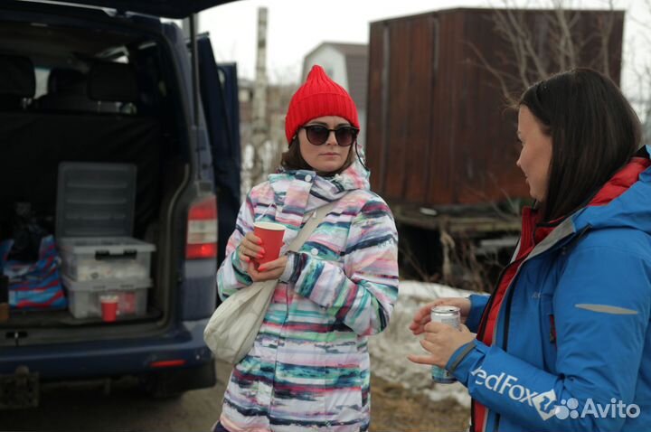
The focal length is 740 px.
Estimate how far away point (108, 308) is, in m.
3.97
